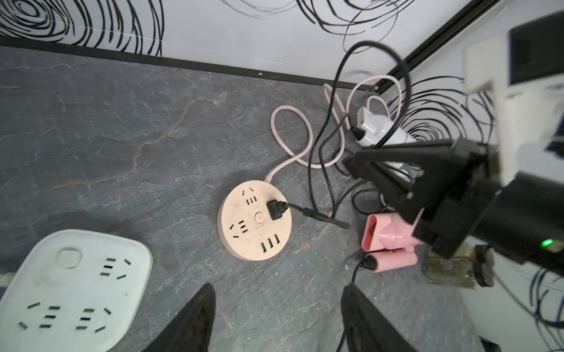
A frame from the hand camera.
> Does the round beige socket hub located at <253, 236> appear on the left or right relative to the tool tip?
Left.
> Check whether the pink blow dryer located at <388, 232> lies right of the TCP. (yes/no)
Yes.
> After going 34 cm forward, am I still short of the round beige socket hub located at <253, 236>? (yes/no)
No.
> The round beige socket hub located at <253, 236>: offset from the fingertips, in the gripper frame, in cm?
4 cm left / 10 cm down / 15 cm forward.
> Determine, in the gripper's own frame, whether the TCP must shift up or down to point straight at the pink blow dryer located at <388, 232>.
Down.
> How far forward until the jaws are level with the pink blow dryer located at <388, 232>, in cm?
22 cm.
